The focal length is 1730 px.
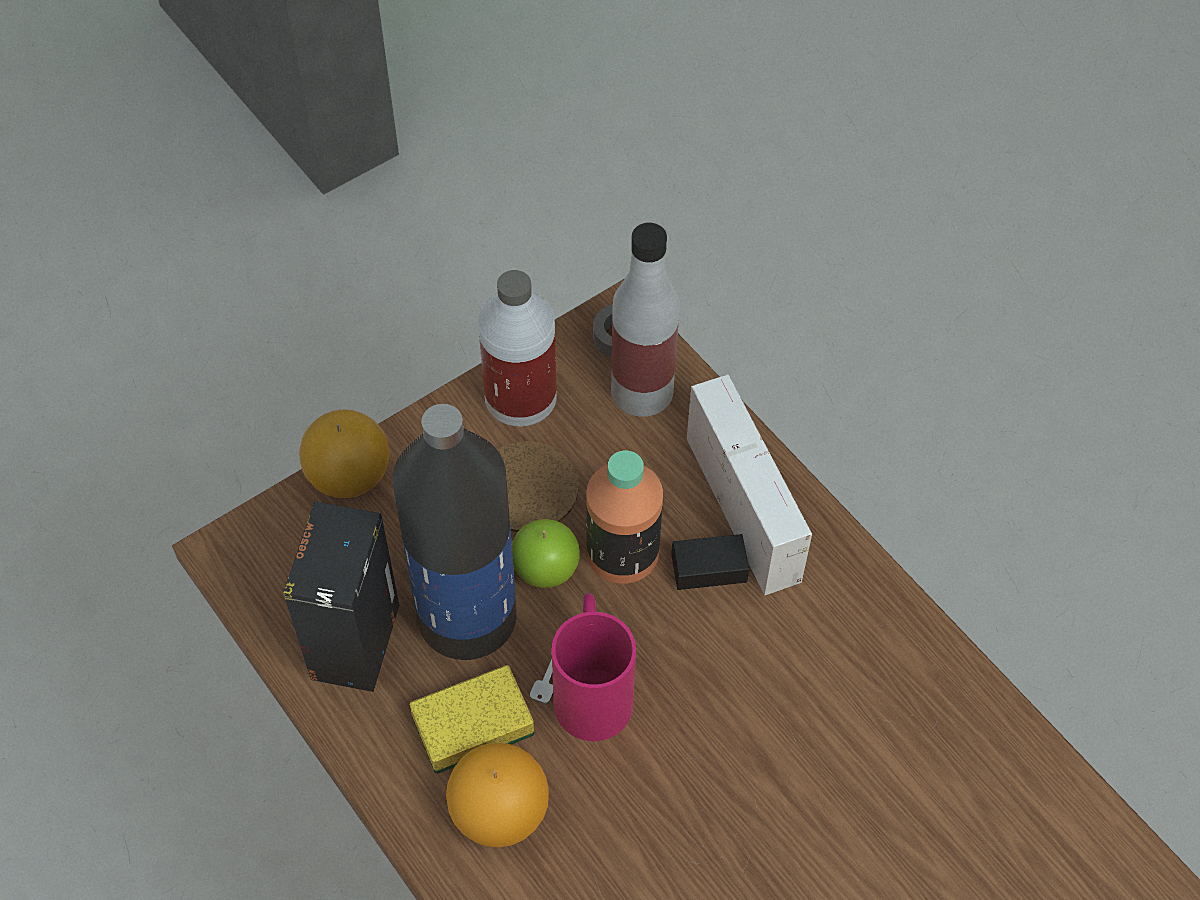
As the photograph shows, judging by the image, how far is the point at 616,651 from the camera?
145.4cm

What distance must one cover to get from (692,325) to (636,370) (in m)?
1.086

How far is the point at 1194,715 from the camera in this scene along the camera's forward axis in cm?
231.2

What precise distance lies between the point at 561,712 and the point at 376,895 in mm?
838

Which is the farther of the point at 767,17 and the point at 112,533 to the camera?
the point at 767,17

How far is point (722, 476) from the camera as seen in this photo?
1.553 metres

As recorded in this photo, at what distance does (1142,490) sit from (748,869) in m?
1.310

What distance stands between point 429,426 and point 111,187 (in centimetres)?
172.2

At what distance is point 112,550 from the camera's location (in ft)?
8.001

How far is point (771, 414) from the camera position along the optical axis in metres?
2.569

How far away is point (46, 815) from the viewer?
87.70 inches

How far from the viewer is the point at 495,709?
1451 mm

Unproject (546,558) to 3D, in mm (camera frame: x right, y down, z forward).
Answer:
(-47, 94, 1504)

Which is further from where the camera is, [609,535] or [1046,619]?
[1046,619]

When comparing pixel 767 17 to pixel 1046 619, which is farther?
pixel 767 17

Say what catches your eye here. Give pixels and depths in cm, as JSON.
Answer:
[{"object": "coaster", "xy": [538, 483], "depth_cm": 160.1}, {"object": "box", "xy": [747, 484], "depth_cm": 150.2}]

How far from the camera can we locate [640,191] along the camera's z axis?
2.803 metres

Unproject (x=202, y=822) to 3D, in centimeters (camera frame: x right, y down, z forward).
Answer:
(-51.1, 47.9, 222.4)
